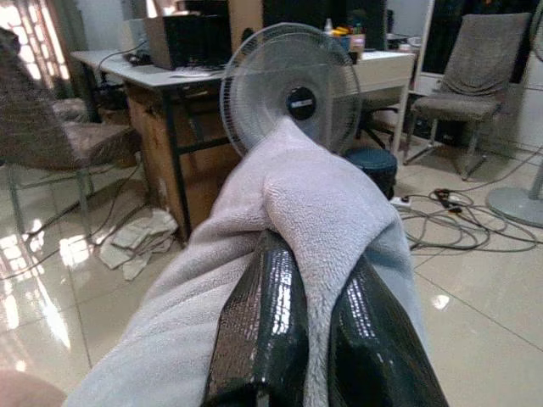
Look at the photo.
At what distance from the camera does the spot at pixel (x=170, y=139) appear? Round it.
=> 41 in
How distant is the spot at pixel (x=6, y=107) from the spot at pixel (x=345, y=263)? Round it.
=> 55 in
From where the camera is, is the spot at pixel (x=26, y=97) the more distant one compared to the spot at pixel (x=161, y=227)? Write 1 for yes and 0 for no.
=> 0
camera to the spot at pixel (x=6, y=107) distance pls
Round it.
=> 43 in
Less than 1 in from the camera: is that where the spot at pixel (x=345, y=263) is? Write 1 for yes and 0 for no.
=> 0
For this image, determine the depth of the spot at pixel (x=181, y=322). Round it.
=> 4 in
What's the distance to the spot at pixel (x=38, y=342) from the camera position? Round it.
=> 39 in
